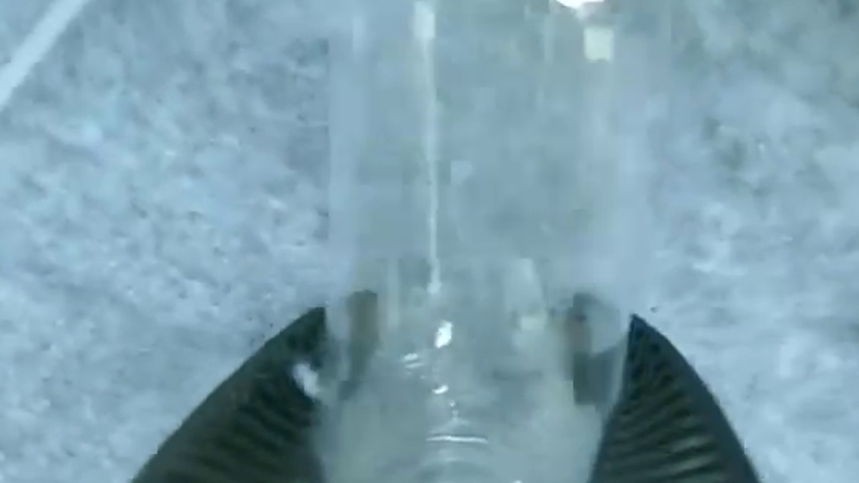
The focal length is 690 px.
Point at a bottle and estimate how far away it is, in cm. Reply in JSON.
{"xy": [489, 97], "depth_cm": 9.7}
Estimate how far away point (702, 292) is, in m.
0.112
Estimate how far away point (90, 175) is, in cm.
11.6
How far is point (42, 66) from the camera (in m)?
0.111
